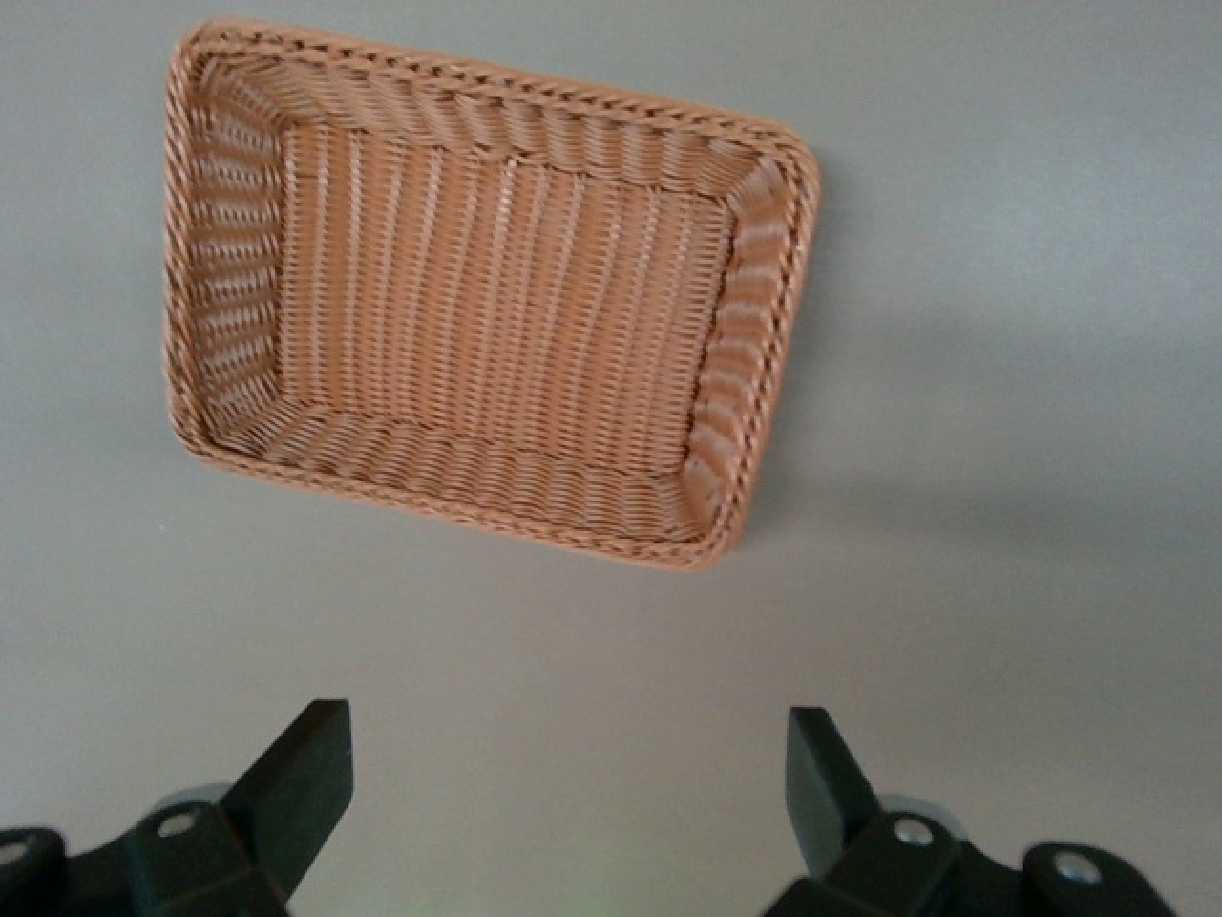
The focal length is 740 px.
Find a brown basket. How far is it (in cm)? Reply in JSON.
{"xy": [495, 289], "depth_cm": 45.4}
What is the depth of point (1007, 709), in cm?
50.9
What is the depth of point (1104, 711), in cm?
50.3
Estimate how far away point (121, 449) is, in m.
0.517
